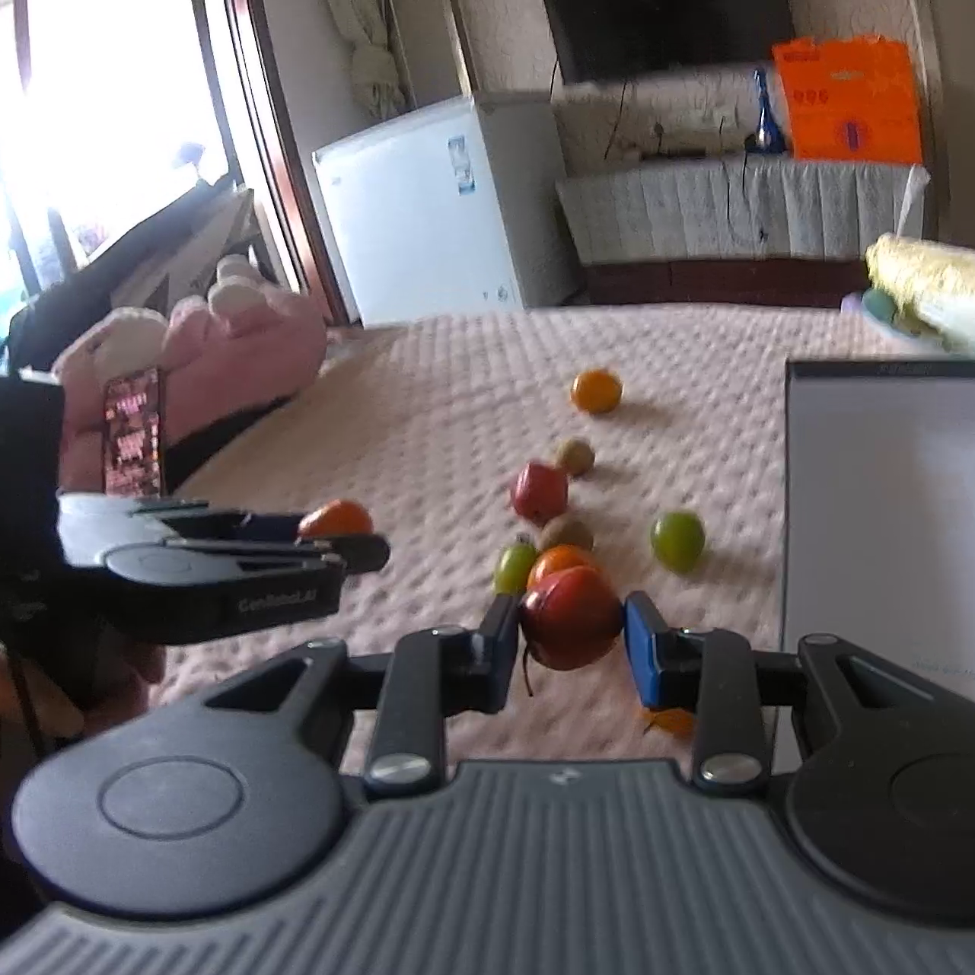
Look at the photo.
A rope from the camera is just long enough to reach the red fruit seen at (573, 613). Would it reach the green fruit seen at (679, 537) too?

no

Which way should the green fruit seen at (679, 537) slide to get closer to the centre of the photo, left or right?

left

